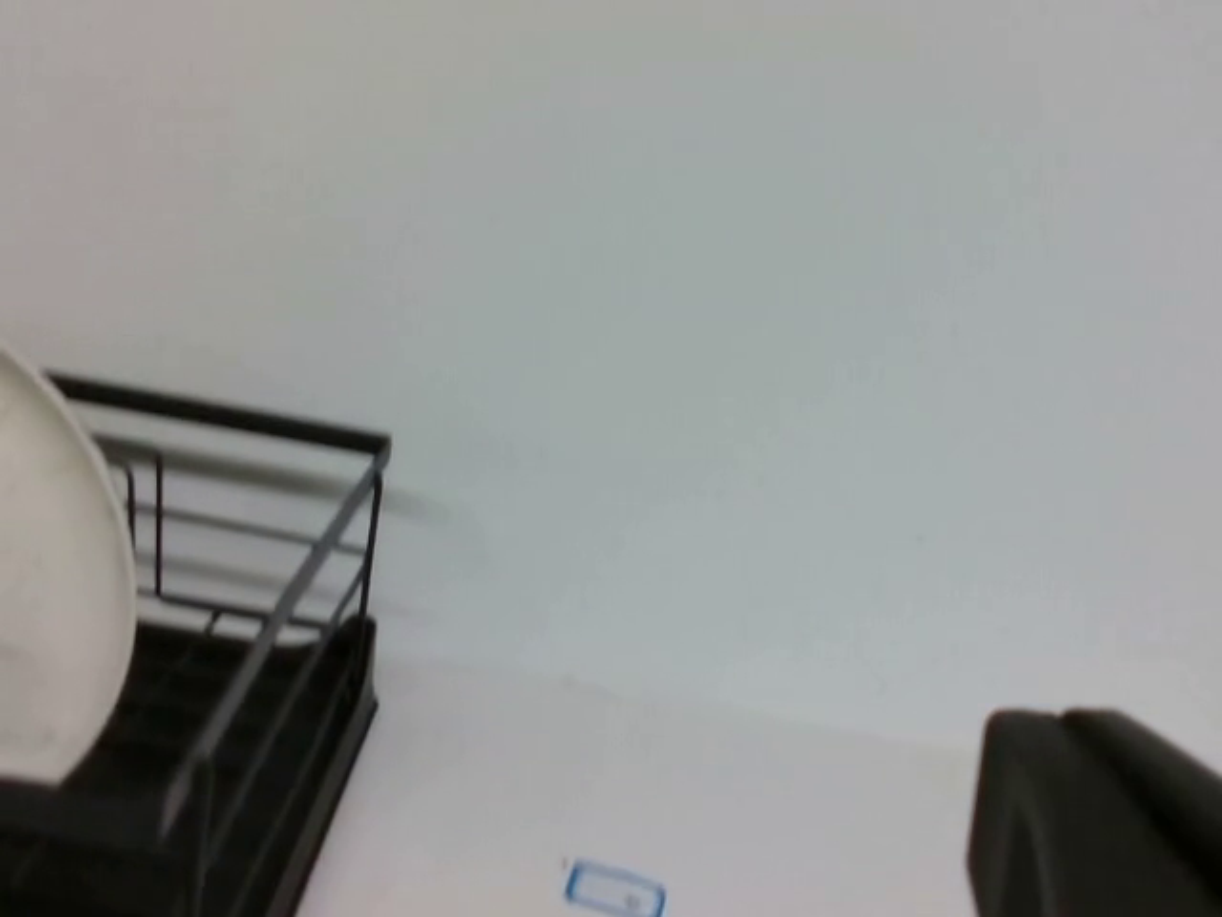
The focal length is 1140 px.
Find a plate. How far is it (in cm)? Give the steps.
Pixel: (65, 543)
Edge pixels: (67, 405), (67, 774)
Span in the image = 774 - 405 = 369 px
Physical span ~ 11.6 cm
Distance = focal length * physical span / span in the image = 1140 * 11.6 / 369 = 35.8 cm
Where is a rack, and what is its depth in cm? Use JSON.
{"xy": [197, 807], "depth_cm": 27.2}
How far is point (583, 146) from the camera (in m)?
0.483
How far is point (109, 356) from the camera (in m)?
0.525
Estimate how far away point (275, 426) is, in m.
0.509
